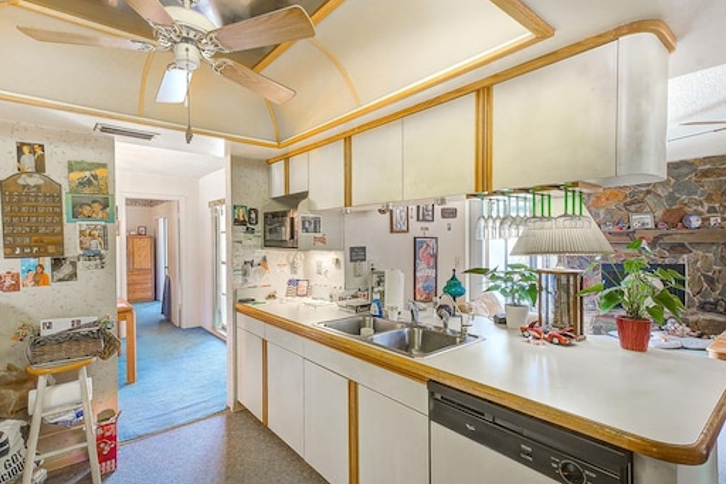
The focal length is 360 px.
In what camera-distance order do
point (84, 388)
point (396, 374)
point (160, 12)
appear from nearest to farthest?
point (160, 12)
point (396, 374)
point (84, 388)

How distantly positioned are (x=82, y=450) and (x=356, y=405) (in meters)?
2.03

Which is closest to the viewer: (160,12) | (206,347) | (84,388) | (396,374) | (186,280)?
(160,12)

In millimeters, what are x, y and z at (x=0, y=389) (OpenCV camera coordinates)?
(-2131, 867, 1914)

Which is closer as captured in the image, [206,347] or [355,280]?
[355,280]

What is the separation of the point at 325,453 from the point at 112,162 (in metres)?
2.49

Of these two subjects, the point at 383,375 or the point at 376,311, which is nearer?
the point at 383,375

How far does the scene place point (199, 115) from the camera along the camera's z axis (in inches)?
99.4

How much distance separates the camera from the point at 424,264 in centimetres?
401

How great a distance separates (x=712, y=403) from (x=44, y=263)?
3.42 m

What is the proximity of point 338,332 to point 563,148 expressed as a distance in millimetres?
1448

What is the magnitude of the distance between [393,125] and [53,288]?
2516 millimetres

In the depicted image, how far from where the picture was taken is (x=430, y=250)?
4058 millimetres

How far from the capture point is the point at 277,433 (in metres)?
2.58

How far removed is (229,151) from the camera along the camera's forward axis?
3.03 m

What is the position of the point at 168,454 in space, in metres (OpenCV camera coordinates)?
(-1.36, 1.48, 2.38)

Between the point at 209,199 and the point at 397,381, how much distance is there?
4628 mm

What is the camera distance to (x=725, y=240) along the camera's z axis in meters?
5.02

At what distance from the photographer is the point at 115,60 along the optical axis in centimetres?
207

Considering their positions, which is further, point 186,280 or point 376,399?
point 186,280

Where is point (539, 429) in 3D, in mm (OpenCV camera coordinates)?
(567, 612, 1248)

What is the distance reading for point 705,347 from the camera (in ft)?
14.6

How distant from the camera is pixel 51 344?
6.49ft
